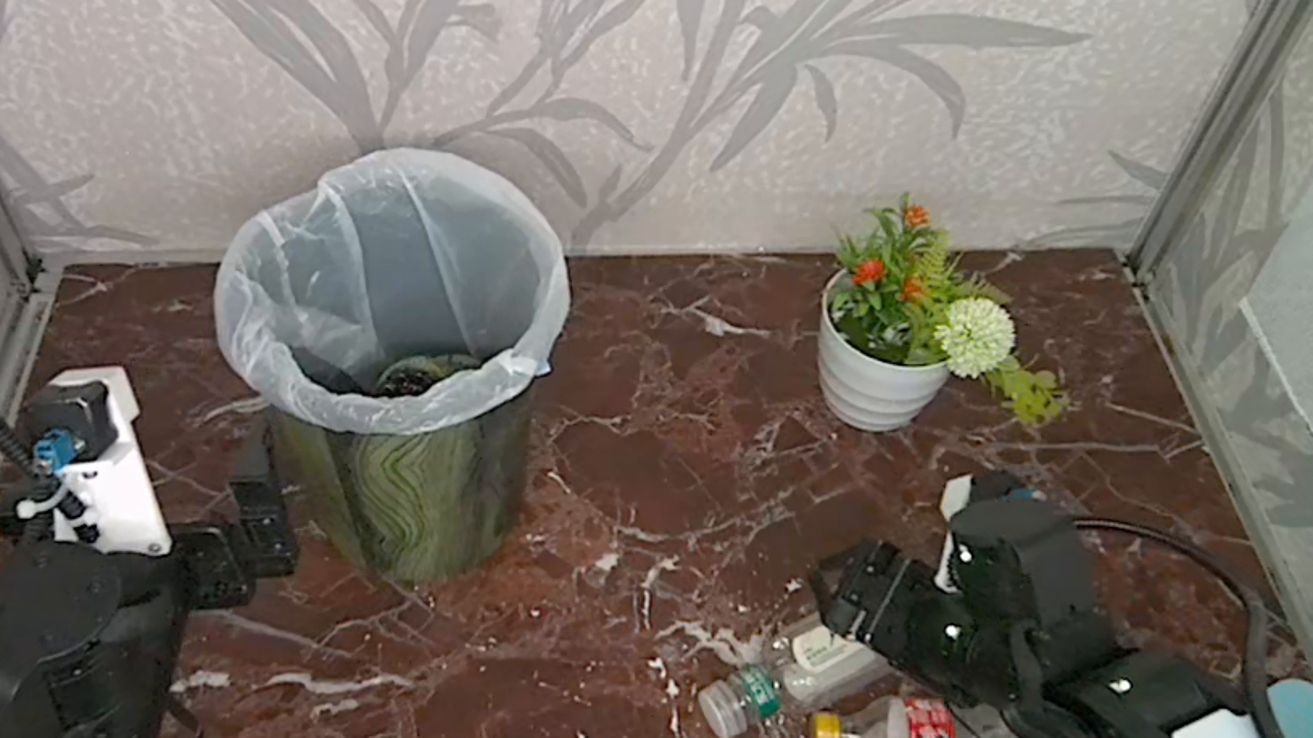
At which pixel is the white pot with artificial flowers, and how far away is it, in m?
(902, 311), 0.995 m
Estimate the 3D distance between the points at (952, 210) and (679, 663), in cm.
59.2
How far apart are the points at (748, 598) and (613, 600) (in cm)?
11.3
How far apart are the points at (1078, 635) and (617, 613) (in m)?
0.41
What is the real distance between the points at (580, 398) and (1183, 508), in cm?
54.3
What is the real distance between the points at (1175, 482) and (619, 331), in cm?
52.3
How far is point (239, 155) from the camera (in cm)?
117.1
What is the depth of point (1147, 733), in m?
0.57
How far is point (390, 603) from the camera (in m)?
0.98
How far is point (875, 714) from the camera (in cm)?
89.3
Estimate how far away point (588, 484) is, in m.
1.06
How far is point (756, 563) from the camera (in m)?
1.01
